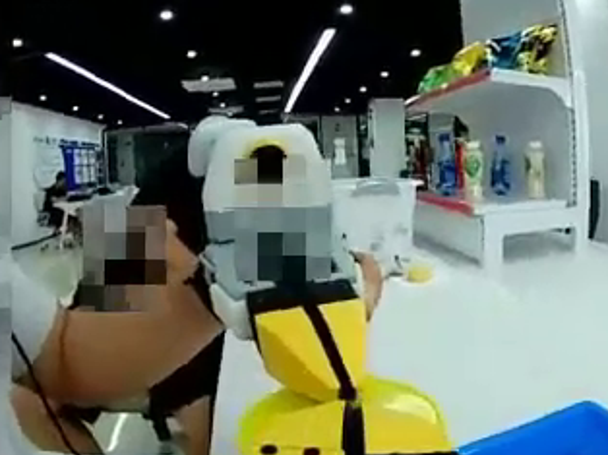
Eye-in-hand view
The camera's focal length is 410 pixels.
Input: How far from the camera would you say the white table at [595, 326] is? (in cm) Number only.
Output: 56
Input: In this picture, how far from the camera is the spot at pixel [281, 88]? (in cm) Number only.
Output: 557
Input: Could you estimate how far the spot at pixel [552, 24] is from the camera? (in cm) Number only.
Output: 97
Input: Which is the more faraway one, the spot at pixel [97, 169] or the spot at pixel [55, 60]?
Output: spot at pixel [97, 169]
Input: camera-to-spot at pixel [66, 167] minus camera-to-spot at pixel [72, 386]? (in cm) Number only.
Output: 559
Input: What's the depth to the spot at pixel [548, 181]? (in cm) Number only.
Output: 109
Input: What's the length of the vector from the white table at [595, 326] to the spot at pixel [66, 167]? (in cm) Number only.
Output: 711
